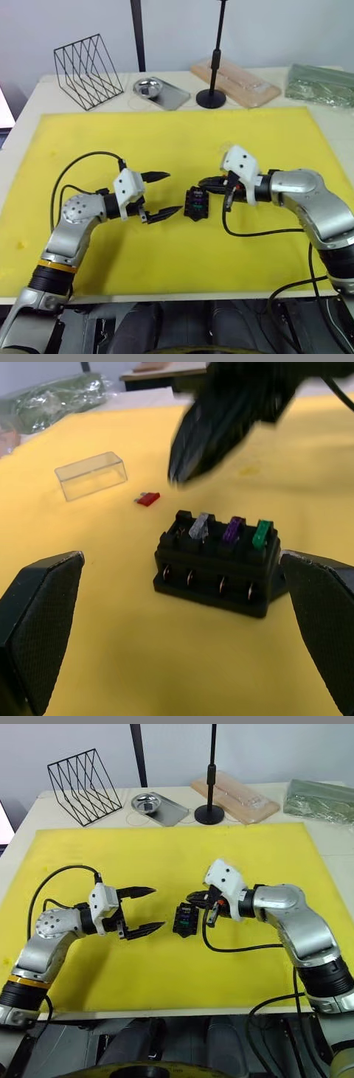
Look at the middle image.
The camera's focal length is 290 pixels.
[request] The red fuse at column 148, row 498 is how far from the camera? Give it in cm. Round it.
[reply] 26 centimeters
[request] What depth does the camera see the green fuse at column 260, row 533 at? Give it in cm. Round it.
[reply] 15 centimeters
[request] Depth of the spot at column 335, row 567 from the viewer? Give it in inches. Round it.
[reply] 3 inches
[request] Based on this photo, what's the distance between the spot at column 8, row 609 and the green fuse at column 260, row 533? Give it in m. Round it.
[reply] 0.12 meters
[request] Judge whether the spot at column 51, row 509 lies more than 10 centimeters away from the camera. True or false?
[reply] true
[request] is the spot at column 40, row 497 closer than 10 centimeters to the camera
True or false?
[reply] false
